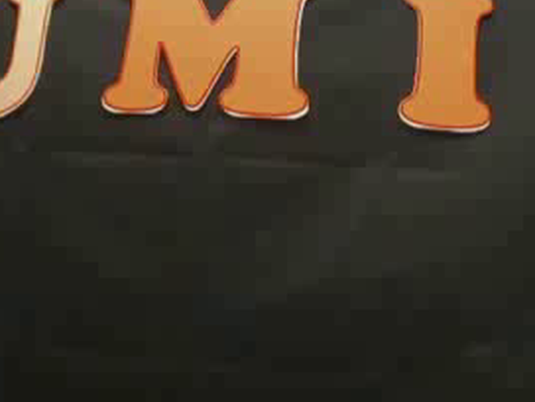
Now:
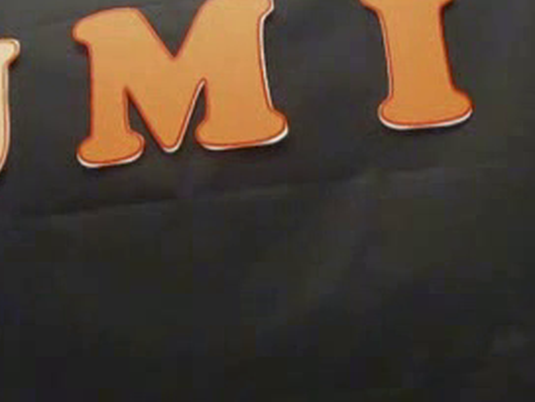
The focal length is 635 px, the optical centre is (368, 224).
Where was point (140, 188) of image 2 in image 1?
[155, 140]
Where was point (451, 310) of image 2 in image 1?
[426, 309]
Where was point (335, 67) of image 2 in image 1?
[366, 57]
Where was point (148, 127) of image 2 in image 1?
[175, 83]
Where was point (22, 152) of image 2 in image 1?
[49, 87]
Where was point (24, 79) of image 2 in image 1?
[65, 18]
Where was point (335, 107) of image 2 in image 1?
[358, 95]
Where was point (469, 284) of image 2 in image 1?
[449, 288]
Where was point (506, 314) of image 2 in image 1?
[479, 322]
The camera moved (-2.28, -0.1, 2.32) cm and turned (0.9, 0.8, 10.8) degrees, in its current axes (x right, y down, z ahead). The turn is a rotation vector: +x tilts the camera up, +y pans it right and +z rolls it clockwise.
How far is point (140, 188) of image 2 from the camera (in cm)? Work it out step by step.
Same point in image 1: (155, 140)
Lens distortion: too large to triangulate
Depth by eye ≈ 106.7 cm
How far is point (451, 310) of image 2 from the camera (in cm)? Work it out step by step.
Same point in image 1: (426, 309)
Lens distortion: too large to triangulate
Depth by eye ≈ 105.2 cm
